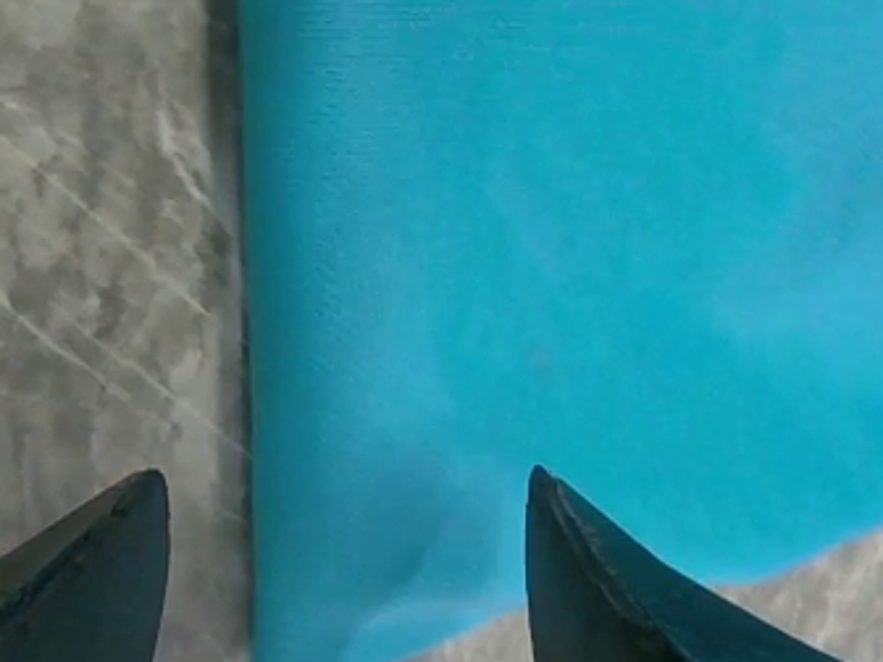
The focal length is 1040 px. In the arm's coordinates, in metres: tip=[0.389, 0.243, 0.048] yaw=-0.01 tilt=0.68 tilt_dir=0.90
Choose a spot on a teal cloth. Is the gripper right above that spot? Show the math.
Teal cloth: pixel (721, 98)
Spot straight below the gripper: (272, 427)
Gap right in the picture ≈ 0.082 m
Gap up in the picture ≈ 0.051 m
Picture right, in the arm's axes = (cos(yaw), sin(yaw)) = (cos(-0.01), sin(-0.01)) = (1.000, -0.010)
Picture up, in the arm's axes = (-sin(yaw), cos(yaw)) = (0.010, 1.000)
Move = gap right × picture right + gap up × picture up = 0.082 × (1.000, -0.010) + 0.051 × (0.010, 1.000) = (0.083, 0.050) m
Target = tip + move = (0.389, 0.243) + (0.083, 0.050) = (0.472, 0.293) m
Distance to move = √(0.083² + 0.050²) = 0.097 m
Lined up (within 0.02 m)? 0.097 ≥ 0.02, so no
